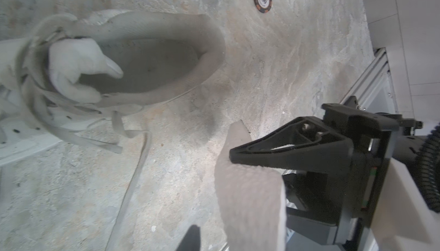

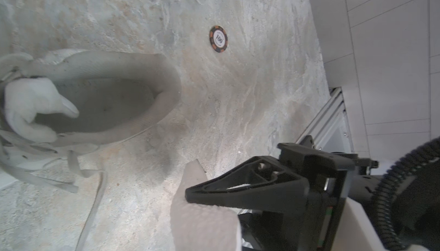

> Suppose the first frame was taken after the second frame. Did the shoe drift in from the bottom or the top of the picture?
The bottom
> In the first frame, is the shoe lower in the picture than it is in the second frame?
No
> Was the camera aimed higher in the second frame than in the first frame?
Yes
